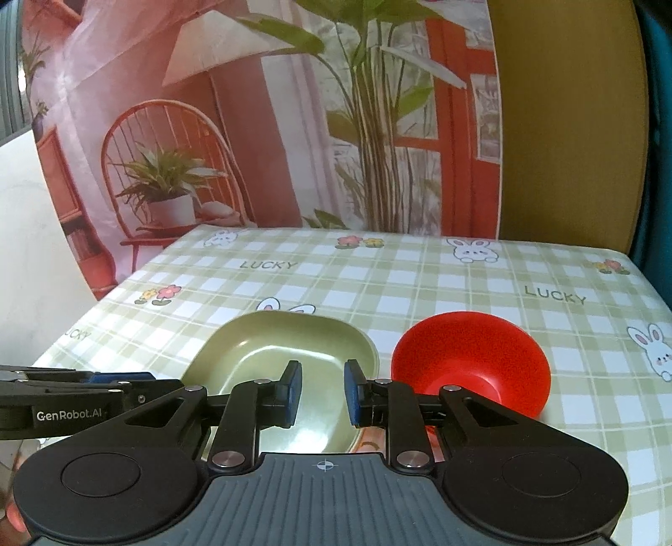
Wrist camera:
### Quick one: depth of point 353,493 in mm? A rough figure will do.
47 millimetres.

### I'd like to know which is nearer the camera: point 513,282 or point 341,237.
Point 513,282.

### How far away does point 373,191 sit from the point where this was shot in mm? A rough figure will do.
553 millimetres.

